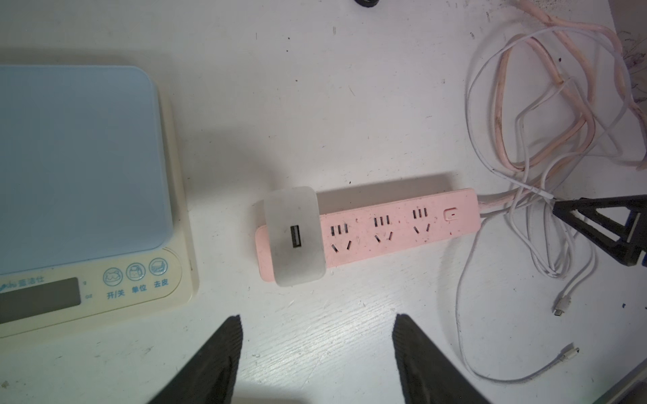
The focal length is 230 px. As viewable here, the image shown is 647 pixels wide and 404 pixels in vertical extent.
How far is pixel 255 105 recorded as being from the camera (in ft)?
0.709

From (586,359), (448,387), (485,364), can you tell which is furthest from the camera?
(586,359)

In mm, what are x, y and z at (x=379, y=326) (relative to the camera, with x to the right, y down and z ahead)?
(62, 124, 235)

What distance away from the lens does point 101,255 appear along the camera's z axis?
0.154 m

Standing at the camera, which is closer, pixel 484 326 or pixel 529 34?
pixel 484 326

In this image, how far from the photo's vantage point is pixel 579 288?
312 mm

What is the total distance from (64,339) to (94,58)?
21.0cm

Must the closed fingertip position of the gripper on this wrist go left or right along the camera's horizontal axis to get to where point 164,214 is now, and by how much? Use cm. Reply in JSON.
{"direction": "left", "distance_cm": 11.2}

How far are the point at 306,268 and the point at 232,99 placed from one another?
164 mm

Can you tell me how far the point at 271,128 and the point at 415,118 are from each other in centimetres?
16.2

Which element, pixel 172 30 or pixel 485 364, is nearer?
pixel 172 30

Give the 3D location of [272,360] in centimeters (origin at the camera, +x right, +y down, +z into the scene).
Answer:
(-4.4, 13.9, 20.8)

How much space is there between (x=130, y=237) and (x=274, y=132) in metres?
0.137

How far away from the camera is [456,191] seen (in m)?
0.234

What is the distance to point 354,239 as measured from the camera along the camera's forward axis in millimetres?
203

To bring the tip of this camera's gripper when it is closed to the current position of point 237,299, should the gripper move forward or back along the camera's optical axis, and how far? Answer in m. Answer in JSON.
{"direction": "forward", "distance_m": 0.108}

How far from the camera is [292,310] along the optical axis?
8.45 inches

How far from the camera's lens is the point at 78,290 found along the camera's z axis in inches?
6.31

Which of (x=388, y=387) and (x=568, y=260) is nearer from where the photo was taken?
(x=388, y=387)

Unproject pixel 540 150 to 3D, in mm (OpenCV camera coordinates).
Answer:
(298, -61, 306)

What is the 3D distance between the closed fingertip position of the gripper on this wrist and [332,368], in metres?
0.164

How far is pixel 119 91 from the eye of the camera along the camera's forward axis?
0.525 ft

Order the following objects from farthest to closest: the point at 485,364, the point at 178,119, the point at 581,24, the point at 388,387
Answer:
1. the point at 581,24
2. the point at 485,364
3. the point at 388,387
4. the point at 178,119

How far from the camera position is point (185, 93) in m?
0.202

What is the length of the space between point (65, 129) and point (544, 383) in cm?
54.5

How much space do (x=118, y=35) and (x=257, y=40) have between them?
11.4cm

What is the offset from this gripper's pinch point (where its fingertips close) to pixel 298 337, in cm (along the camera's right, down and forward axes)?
(-2.0, 7.3, 12.0)
